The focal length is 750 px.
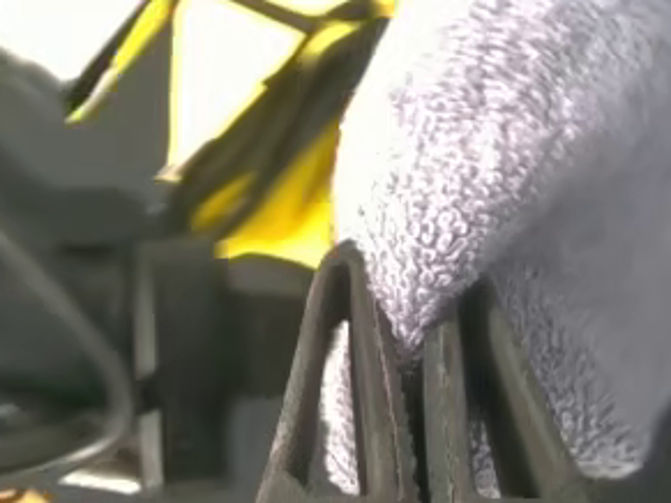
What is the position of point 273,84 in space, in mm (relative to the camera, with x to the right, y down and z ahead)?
(-29, -78, 356)

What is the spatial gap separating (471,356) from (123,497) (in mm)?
455

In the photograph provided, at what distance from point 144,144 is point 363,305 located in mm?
432

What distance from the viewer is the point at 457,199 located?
10.8cm

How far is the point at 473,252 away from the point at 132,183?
43.7cm

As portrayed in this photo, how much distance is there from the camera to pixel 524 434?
8.8 cm

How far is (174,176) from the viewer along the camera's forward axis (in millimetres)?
361

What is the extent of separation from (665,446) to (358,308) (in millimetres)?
240

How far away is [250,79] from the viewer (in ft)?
1.287

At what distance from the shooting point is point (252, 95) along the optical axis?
361mm

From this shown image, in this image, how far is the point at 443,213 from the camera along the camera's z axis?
0.355 ft

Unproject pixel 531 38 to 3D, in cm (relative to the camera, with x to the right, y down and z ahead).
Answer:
(2.9, -3.1, 11.1)

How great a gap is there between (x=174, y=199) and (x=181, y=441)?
0.698 feet

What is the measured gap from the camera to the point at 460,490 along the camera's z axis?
0.268ft

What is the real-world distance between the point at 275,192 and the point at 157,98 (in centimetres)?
19.4

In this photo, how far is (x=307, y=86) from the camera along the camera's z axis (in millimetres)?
340

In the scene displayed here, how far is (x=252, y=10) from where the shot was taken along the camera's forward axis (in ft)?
1.301

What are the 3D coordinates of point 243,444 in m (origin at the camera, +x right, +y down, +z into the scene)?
(-0.054, 0.114, 0.436)
